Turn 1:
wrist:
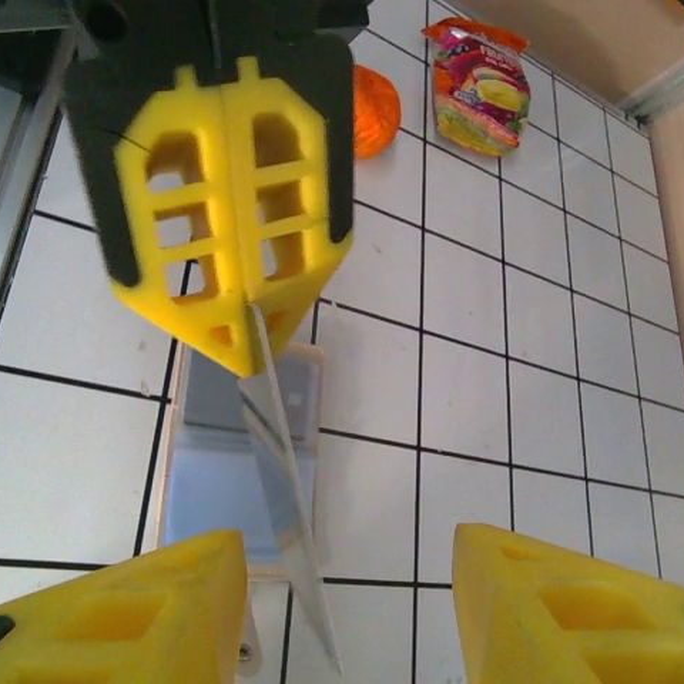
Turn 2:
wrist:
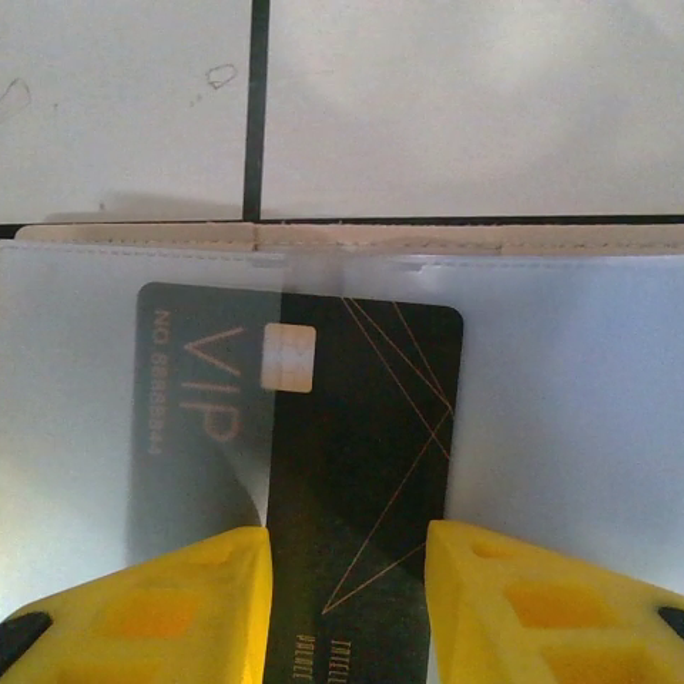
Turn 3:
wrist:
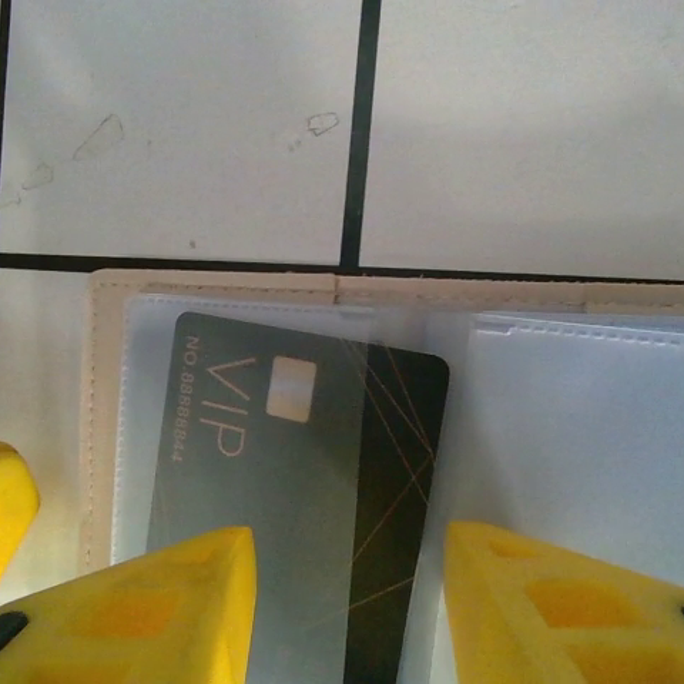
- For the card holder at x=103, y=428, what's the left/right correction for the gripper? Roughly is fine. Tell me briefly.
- Probably 6 cm left.
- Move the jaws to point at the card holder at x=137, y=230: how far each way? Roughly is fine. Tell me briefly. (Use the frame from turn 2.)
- Shift 4 cm left and 4 cm up.
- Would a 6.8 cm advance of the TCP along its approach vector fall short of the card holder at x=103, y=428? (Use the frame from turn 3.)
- no
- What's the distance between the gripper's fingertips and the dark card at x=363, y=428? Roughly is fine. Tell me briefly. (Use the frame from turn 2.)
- Roughly 2 cm.
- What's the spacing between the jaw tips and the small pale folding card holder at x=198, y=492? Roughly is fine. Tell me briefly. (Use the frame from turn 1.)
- roughly 26 cm
